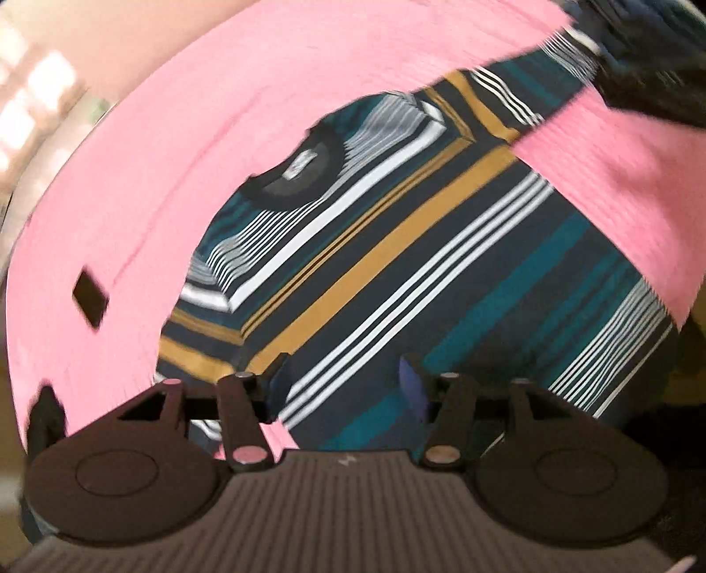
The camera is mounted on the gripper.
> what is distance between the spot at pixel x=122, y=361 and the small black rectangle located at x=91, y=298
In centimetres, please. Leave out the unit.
17.8
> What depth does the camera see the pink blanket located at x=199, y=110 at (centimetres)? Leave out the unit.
54.9
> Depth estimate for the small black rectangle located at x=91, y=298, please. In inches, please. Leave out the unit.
19.2
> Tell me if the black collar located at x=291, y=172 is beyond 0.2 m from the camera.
yes
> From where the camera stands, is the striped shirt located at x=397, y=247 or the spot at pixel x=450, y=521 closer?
spot at pixel x=450, y=521
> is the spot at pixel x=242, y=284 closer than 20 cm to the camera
no
